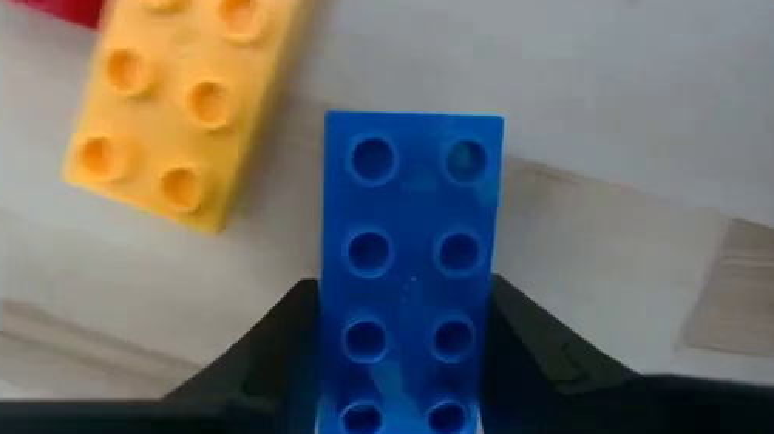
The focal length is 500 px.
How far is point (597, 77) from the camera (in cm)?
10.6
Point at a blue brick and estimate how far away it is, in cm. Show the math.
Location: (411, 161)
Opposite edges: (322, 275), (489, 281)
Size in pixels = sqrt((489 - 322)^2 + (281 - 275)^2) = 167 px
Real size: about 2.9 cm
Depth = focal length * real size / size in pixels = 500 * 2.9 / 167 = 8.7 cm
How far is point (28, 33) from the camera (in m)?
0.115
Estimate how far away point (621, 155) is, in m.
0.109
